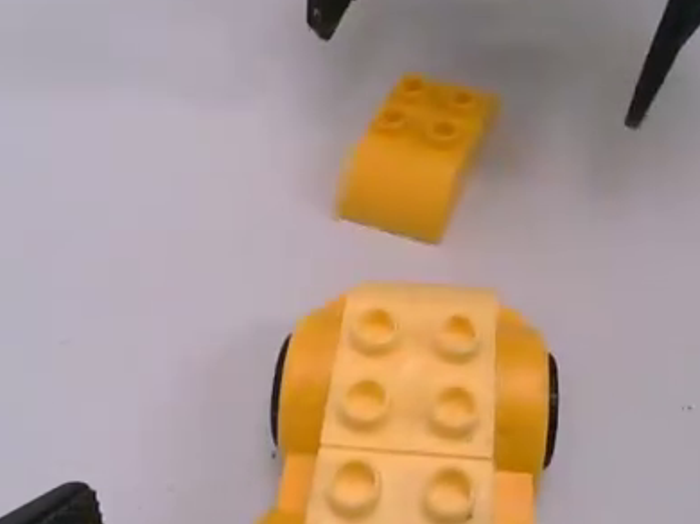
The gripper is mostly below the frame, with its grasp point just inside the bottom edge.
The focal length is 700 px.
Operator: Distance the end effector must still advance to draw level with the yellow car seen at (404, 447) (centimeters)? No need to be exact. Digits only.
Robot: 3
